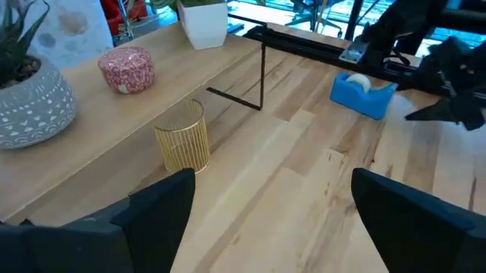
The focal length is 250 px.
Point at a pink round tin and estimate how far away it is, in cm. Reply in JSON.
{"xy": [125, 64], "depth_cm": 29.5}
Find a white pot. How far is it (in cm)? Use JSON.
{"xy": [203, 18], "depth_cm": 36.9}
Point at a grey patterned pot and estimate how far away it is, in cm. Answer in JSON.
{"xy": [38, 103], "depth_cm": 22.2}
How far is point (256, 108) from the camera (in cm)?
53.8
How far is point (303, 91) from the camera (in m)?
0.590
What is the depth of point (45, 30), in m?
1.048
